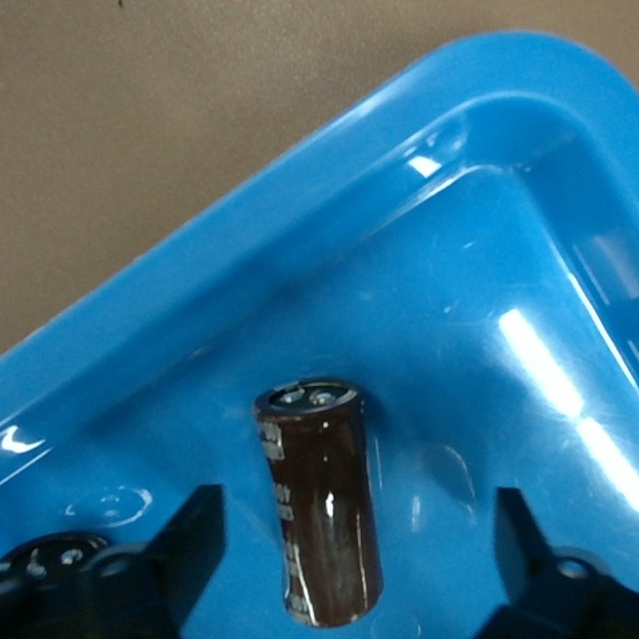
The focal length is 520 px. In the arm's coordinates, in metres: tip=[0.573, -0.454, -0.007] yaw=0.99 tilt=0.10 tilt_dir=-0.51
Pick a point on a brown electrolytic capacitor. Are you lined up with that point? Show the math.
Brown electrolytic capacitor: pixel (320, 499)
Where the gripper would land: (359, 520)
Gap right in the image ≈ -0.008 m
Gap up in the image ≈ 0.025 m
Image right, in the arm's axes = (cos(yaw), sin(yaw)) = (cos(0.99), sin(0.99)) = (0.549, 0.836)
Image up, in the arm's axes = (-sin(yaw), cos(yaw)) = (-0.836, 0.549)
Move = gap right × image right + gap up × image up = -0.008 × (0.549, 0.836) + 0.025 × (-0.836, 0.549) = (-0.025, 0.007) m
New position = tip + move = (0.573, -0.454) + (-0.025, 0.007) = (0.548, -0.447) m
Length of the move = √((-0.025)² + 0.007²) = 0.026 m
Lined up (within 0.02 m)? 0.026 ≥ 0.02, so no
